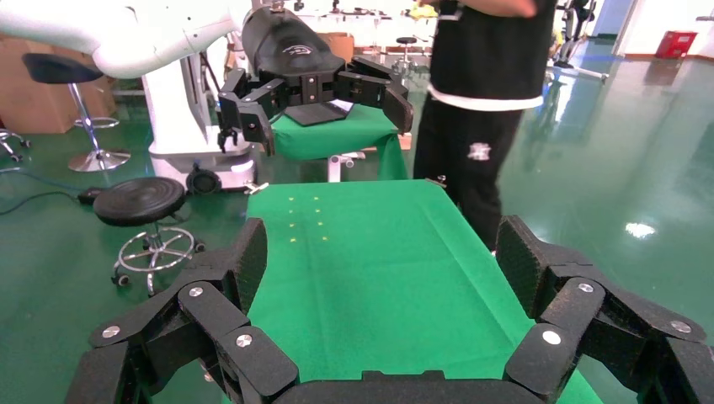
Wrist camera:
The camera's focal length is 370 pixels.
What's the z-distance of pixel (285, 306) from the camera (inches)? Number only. 26.9
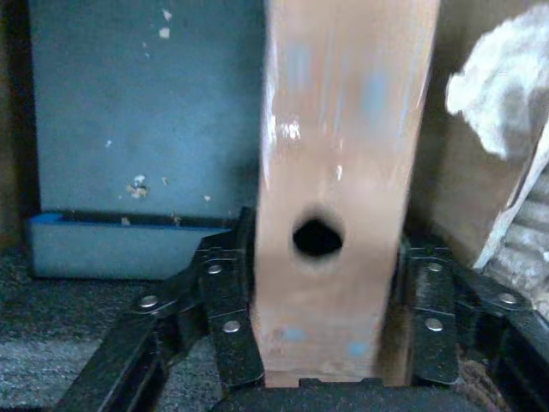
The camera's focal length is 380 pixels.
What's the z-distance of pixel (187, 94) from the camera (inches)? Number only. 8.3
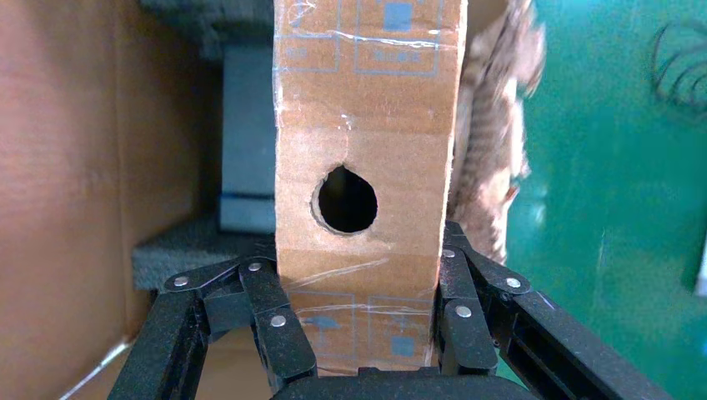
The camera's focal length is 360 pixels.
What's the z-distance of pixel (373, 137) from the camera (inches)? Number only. 3.9
